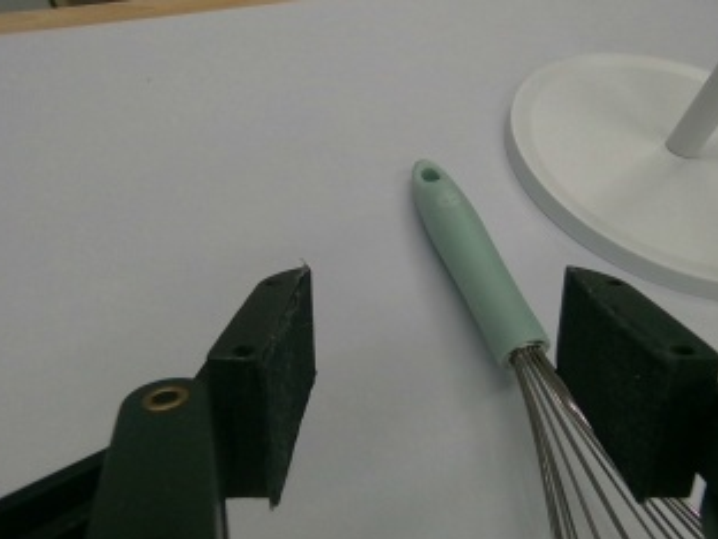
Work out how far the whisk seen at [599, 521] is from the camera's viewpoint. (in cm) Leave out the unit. 17.2
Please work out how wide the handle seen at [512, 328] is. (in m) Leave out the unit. 0.021
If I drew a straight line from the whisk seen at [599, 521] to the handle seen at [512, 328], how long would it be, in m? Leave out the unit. 0.073
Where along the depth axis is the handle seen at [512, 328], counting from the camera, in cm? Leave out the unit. 18.9
